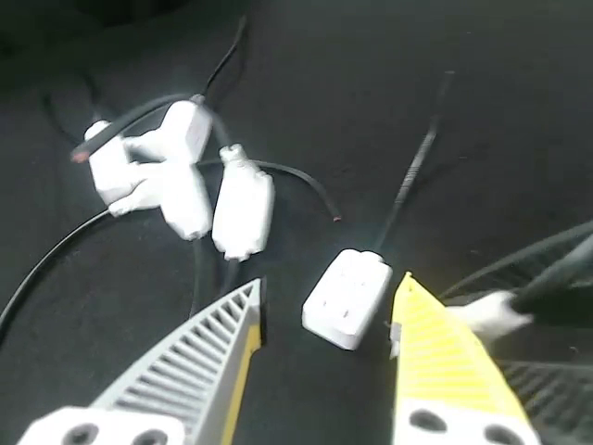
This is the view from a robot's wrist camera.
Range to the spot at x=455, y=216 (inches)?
10.2 inches
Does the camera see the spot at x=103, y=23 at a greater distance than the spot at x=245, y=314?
yep
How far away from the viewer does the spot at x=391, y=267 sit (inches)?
9.7 inches
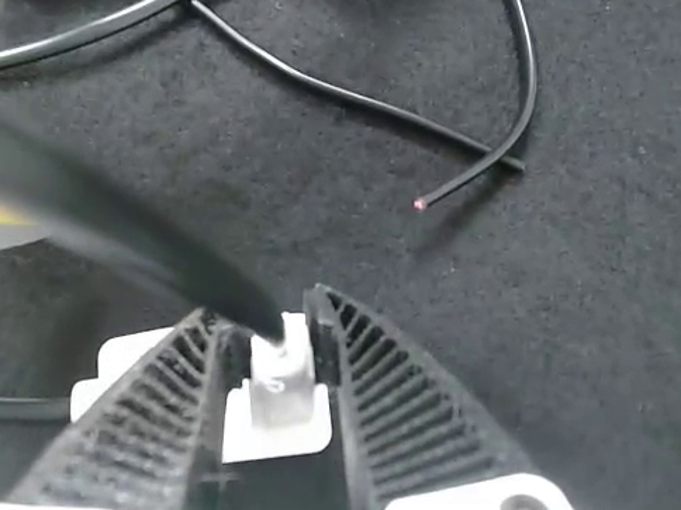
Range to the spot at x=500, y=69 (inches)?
7.2 inches
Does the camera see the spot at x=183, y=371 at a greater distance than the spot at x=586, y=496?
nope
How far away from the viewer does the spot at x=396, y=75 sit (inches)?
7.1 inches
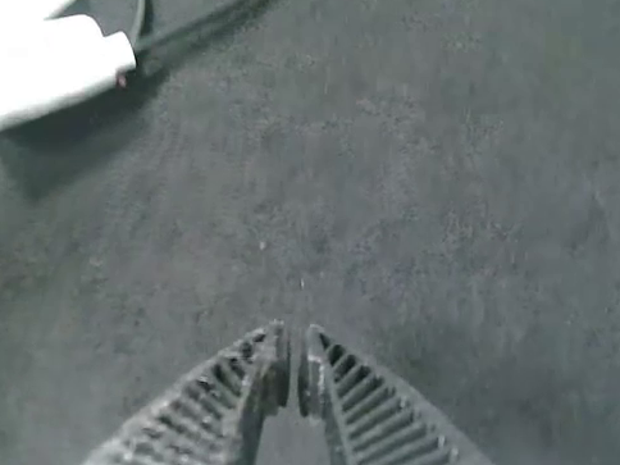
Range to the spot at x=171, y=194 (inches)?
7.3 inches
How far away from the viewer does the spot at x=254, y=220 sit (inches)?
7.0 inches
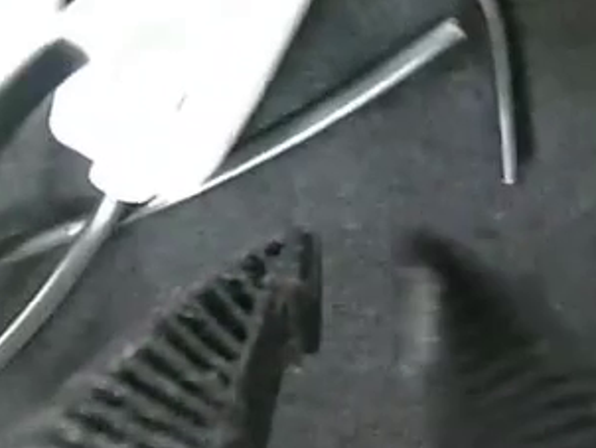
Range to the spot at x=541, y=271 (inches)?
6.7 inches
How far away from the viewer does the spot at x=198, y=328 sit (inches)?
4.4 inches
